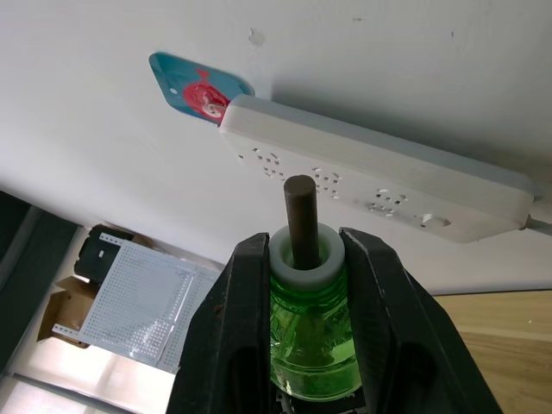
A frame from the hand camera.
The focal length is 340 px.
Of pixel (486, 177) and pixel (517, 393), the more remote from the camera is pixel (517, 393).
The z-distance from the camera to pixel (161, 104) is 0.28 m.
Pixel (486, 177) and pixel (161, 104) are 0.24 m apart.
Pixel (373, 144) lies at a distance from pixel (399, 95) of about 0.03 m.
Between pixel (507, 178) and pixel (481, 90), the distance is 0.04 m.
